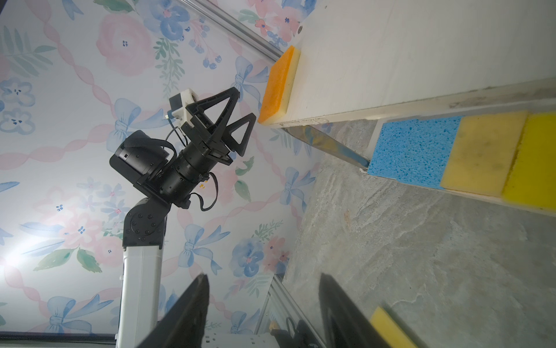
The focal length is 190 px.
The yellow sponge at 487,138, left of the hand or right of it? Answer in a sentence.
For alignment with the yellow sponge at 487,138, the direction of travel is right.
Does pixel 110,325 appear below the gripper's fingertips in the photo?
Yes.
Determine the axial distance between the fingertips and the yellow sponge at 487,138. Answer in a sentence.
Looking down the gripper's axis, the fingertips are behind the yellow sponge at 487,138 by 216 millimeters.
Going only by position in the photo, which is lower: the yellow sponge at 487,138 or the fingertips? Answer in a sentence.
The fingertips are lower in the photo.
